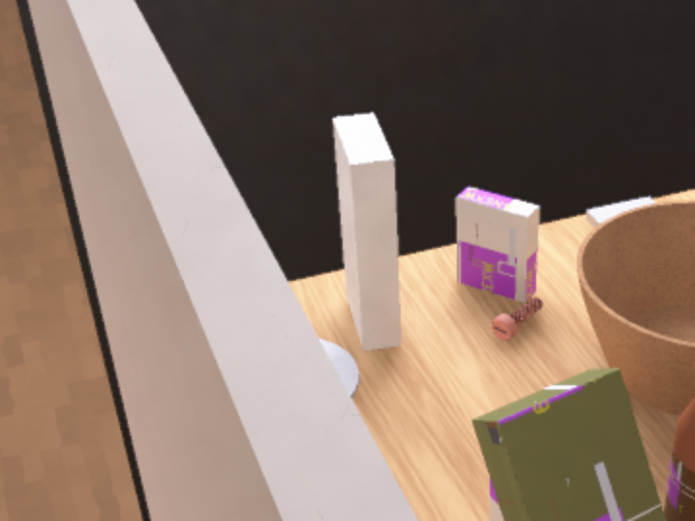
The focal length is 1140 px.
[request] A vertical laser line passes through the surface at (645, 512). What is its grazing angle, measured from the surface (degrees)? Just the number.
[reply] 34
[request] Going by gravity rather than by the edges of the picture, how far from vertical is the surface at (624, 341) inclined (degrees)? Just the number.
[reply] 17
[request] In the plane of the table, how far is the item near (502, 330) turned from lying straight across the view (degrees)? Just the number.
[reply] 45
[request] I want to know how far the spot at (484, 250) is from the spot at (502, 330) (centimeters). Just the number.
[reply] 7.1
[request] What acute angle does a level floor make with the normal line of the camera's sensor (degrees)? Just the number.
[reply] 32
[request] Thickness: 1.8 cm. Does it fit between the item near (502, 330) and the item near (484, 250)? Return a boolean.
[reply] false
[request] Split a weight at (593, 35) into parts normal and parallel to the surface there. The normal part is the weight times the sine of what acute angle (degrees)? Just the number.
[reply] 0
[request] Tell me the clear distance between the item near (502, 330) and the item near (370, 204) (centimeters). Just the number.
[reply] 6.8
